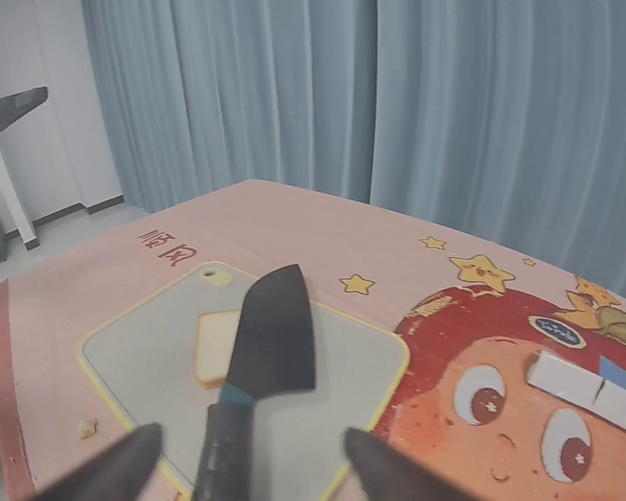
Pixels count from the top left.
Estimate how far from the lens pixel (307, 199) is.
~55.9 cm
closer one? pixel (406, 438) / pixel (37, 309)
Pixel (406, 438)
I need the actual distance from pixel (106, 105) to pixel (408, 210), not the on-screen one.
~287.8 cm
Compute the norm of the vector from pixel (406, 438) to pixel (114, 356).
~24.9 cm
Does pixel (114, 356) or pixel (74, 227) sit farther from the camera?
Pixel (74, 227)
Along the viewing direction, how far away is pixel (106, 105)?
~224.4 cm
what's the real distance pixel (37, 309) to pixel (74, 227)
~310.8 cm
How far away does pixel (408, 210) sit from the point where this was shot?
~99.6 cm
